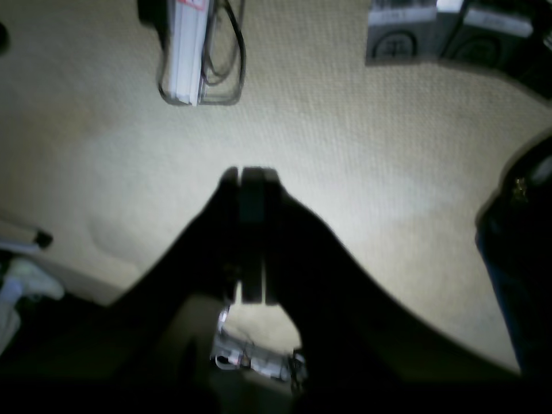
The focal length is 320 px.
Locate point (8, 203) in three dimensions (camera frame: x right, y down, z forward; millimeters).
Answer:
(-1059, -13, 1181)

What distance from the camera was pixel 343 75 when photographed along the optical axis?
623 mm

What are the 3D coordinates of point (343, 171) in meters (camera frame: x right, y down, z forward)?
(0.163, -0.086, 0.779)

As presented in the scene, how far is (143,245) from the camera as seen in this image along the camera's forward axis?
3.889 ft

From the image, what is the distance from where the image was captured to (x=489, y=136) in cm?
65.2

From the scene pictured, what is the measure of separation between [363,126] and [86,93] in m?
0.682

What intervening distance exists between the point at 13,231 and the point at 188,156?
106.0cm

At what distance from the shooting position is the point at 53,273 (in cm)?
152.9

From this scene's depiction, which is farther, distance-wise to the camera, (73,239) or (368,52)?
(73,239)

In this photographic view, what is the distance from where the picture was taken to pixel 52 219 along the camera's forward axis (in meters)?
1.190

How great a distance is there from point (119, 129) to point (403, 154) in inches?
28.29

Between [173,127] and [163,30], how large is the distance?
9.65 inches

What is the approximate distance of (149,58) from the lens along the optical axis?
0.678 meters

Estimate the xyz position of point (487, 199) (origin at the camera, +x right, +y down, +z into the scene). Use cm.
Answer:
(48.8, -1.7, 75.4)

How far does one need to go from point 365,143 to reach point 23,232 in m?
1.445

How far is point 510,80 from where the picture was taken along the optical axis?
1.895ft

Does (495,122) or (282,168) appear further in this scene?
(282,168)

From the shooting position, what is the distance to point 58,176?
1.010m

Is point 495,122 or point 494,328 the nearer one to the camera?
point 495,122

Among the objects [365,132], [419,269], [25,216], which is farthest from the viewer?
[25,216]

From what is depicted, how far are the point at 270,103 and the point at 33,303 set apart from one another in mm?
1662

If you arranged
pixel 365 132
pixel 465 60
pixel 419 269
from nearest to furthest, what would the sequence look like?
pixel 465 60, pixel 365 132, pixel 419 269

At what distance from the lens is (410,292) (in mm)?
1042
